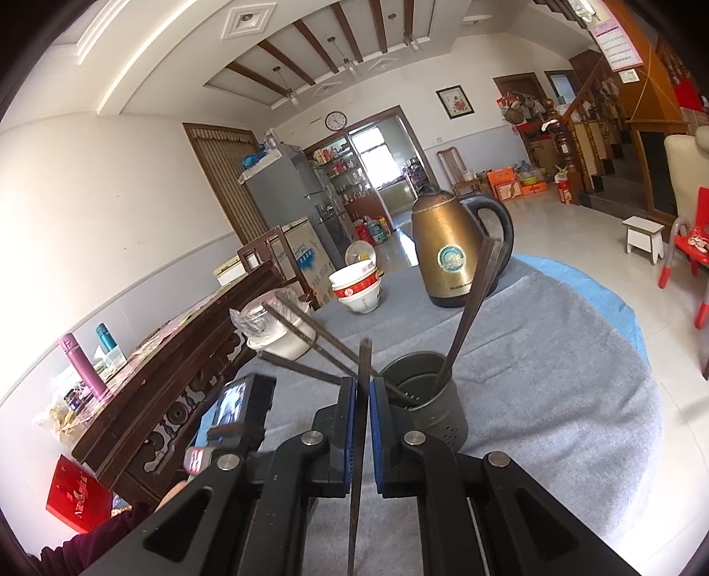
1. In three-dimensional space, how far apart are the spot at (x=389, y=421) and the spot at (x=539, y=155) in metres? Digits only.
5.13
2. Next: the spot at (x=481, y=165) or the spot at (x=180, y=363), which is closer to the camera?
spot at (x=180, y=363)
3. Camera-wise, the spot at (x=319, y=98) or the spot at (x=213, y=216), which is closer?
spot at (x=213, y=216)
